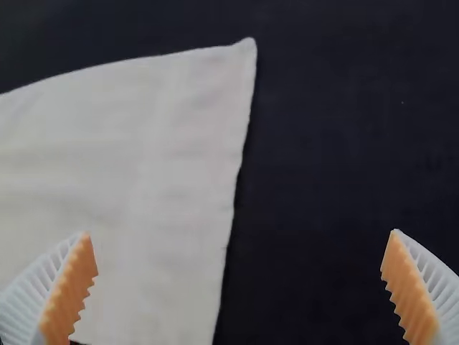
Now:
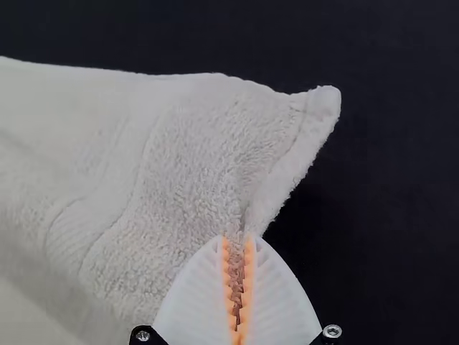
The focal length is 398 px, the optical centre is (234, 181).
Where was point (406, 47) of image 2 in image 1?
[278, 32]
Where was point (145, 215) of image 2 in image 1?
[145, 164]
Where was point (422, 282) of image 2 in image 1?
[317, 146]
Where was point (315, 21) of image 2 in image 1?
[219, 38]
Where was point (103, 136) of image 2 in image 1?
[107, 136]
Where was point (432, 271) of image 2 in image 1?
[322, 138]
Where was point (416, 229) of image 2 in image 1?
[304, 121]
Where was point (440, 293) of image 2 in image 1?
[333, 148]
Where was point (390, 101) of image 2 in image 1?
[272, 64]
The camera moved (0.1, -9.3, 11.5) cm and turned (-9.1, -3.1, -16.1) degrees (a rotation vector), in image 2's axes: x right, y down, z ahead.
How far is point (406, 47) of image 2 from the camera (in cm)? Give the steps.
Same point in image 1: (278, 32)
Lens distortion: too large to triangulate
Depth ≈ 20.3 cm
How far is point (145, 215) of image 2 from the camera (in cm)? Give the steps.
Same point in image 1: (145, 164)
Lens distortion: small
Corrected for the turn = (145, 164) rotated by (9.1, 3.1, 16.1) degrees = (182, 79)
Parallax in y = 79 - 215 = -136 px
Pixels from centre = 79 - 181 = -102 px
Depth = (focal length · move down - pixels from centre · move ahead) / parallax = (398 · (-9.3) - (-102) · 11.5) / (-136) = (-3701.4 - (-1173)) / (-136) = -2528.4 / (-136) = 18.6 cm
